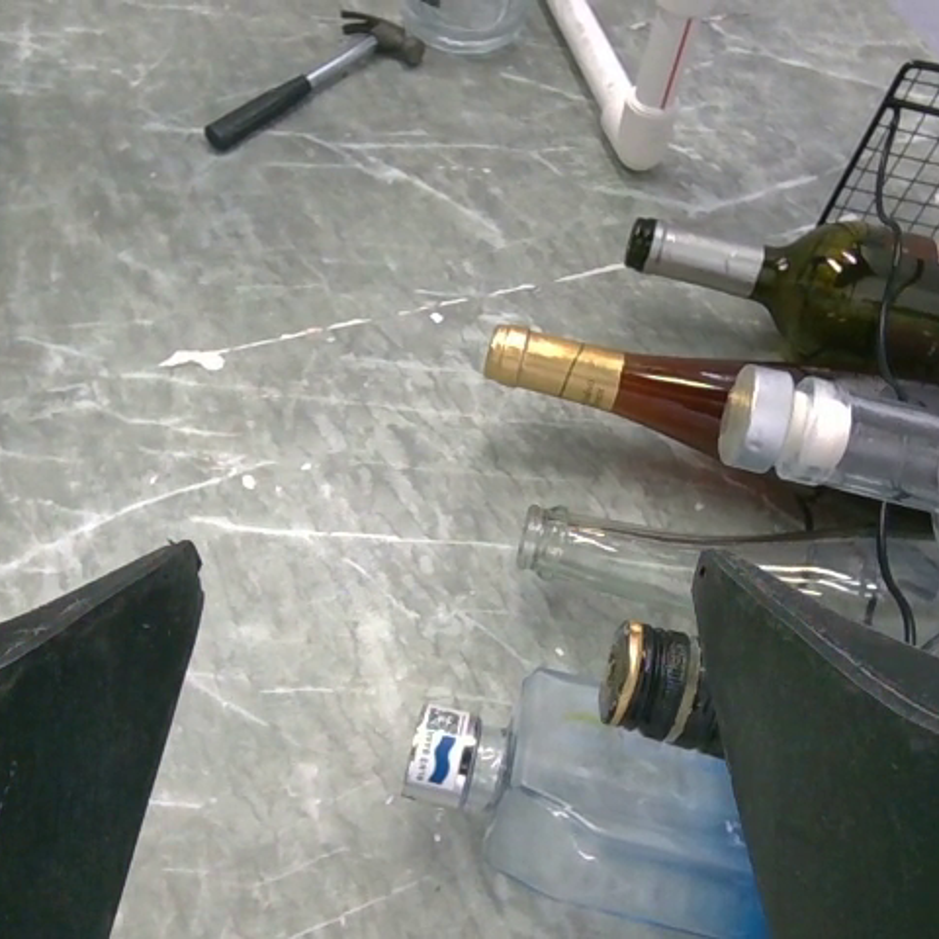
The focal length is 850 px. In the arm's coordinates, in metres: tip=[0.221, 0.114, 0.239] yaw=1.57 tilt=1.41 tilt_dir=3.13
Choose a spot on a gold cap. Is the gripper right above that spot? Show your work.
Gold cap: pixel (542, 362)
Going straight down, the gripper lands at: (426, 768)
Error right in the picture ≈ 0.048 m
Error up in the picture ≈ 0.183 m
Picture right, in the arm's axes = (cos(yaw), sin(yaw)) = (cos(1.57), sin(1.57)) = (0.001, 1.000)
Picture up, in the arm's axes = (-sin(yaw), cos(yaw)) = (-1.000, 0.001)
Move = error right * picture right + error up * picture up = 0.048 * (0.001, 1.000) + 0.183 * (-1.000, 0.001) = (-0.183, 0.048) m
Target = tip + move = (0.221, 0.114) + (-0.183, 0.048) = (0.038, 0.162) m
Length of the move = sqrt((-0.183)^2 + 0.048^2) = 0.189 m
Lined up (within 0.02 m)? 0.189 >= 0.02, so no
